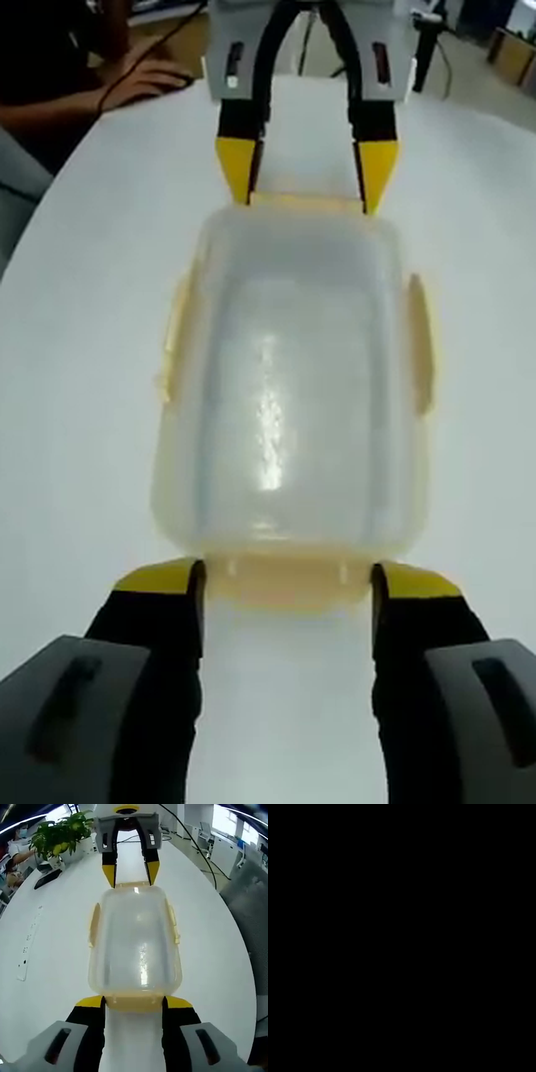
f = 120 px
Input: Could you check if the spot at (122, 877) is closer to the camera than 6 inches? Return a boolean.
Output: False
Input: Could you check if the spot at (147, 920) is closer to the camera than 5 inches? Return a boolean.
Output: False
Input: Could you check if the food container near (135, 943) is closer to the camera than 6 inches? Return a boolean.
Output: False
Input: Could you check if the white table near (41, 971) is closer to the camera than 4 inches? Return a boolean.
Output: False
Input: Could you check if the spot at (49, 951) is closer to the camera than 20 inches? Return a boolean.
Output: True
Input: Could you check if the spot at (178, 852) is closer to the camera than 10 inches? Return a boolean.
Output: False
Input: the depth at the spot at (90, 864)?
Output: 16.7 inches
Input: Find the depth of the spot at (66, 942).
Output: 9.3 inches
